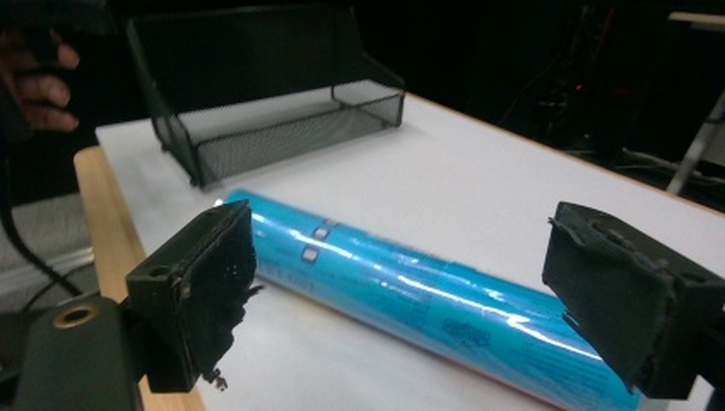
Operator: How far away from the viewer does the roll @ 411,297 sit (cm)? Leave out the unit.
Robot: 22.6
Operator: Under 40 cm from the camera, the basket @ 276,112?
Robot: Nope.
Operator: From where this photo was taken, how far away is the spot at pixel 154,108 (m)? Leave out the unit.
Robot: 0.449
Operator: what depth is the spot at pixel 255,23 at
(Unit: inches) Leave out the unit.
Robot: 21.8
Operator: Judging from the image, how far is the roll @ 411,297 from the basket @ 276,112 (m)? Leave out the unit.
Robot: 0.483
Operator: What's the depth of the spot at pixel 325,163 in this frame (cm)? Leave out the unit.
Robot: 47.5
